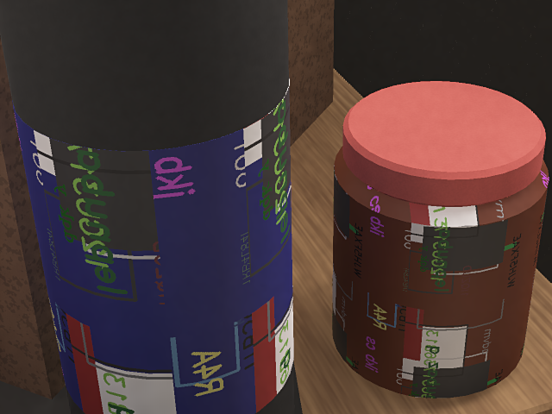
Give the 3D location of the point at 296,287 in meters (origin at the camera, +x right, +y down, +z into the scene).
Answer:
(0.010, 0.039, 0.481)

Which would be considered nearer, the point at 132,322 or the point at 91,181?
the point at 91,181

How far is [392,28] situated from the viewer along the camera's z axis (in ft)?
3.627

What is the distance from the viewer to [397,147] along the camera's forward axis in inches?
14.59

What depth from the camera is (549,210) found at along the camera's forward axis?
88.3 centimetres

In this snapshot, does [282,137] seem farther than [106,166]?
Yes

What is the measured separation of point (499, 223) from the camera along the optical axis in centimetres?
36.5

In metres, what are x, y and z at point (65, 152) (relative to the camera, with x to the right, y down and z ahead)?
(-0.061, -0.016, 0.289)

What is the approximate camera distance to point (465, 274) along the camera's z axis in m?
0.373

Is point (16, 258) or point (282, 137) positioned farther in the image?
point (16, 258)

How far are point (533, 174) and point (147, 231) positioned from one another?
154 millimetres

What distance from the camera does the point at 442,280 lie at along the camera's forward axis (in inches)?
14.75

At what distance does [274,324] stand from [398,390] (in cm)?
9.0

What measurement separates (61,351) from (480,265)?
157 millimetres

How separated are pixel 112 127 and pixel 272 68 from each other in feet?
0.168

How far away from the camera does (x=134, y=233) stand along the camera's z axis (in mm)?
298

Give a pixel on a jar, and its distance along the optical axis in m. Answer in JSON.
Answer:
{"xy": [436, 236], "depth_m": 0.364}

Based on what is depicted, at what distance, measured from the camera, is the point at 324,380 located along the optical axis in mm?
426
